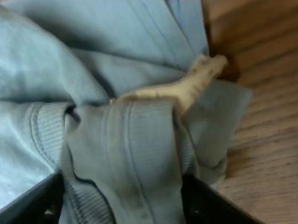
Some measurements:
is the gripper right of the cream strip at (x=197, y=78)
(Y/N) N
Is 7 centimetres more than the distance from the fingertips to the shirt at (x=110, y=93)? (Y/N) Y
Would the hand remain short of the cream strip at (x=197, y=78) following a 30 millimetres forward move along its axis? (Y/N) N
